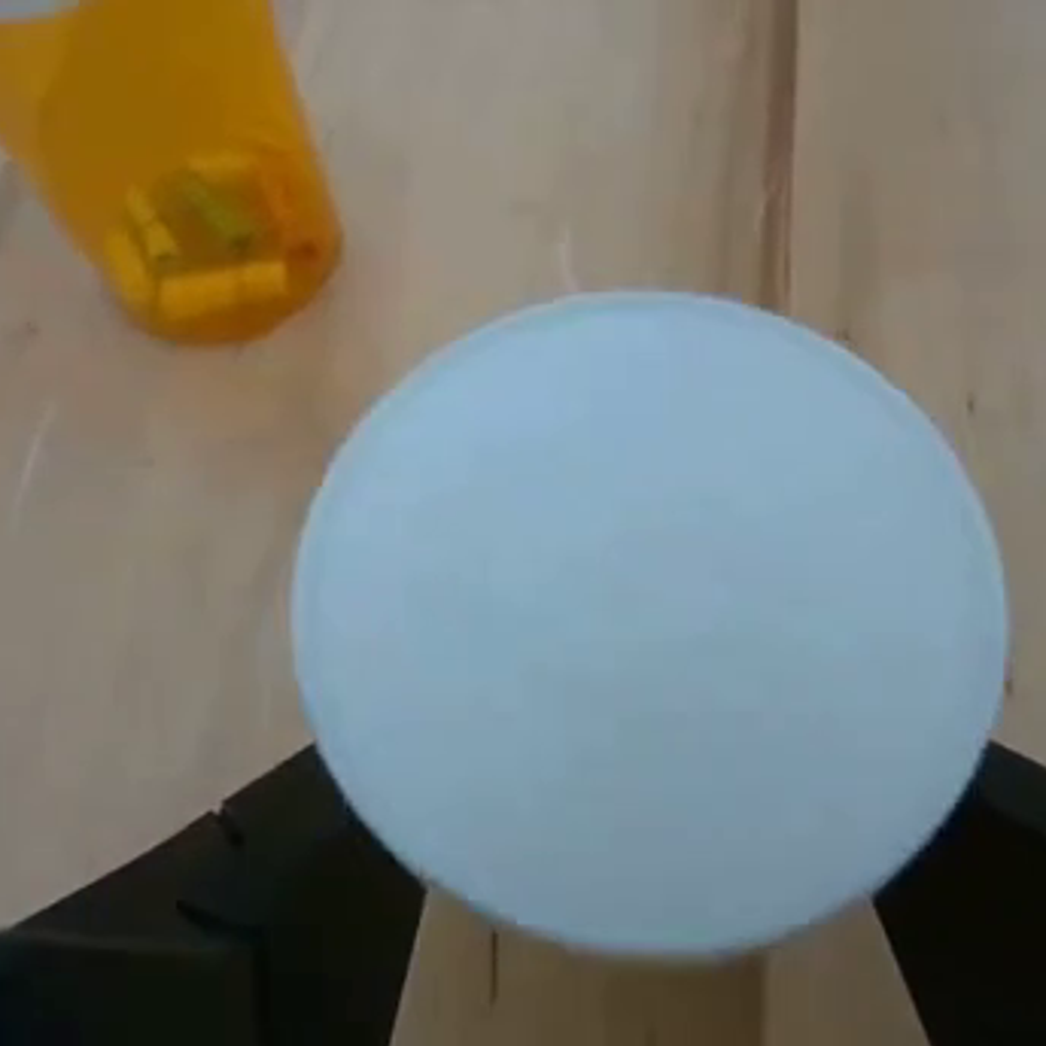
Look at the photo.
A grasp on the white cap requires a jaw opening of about 4.5 centimeters.
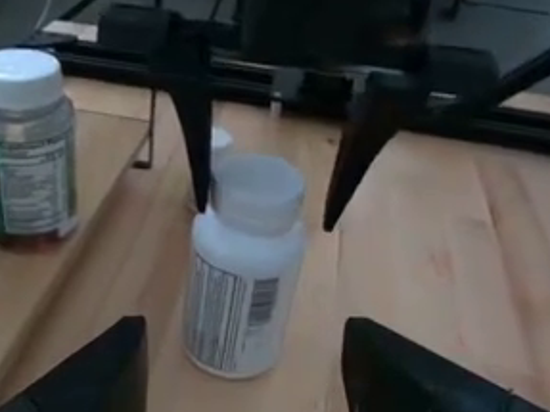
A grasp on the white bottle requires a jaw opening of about 6.0 centimeters.
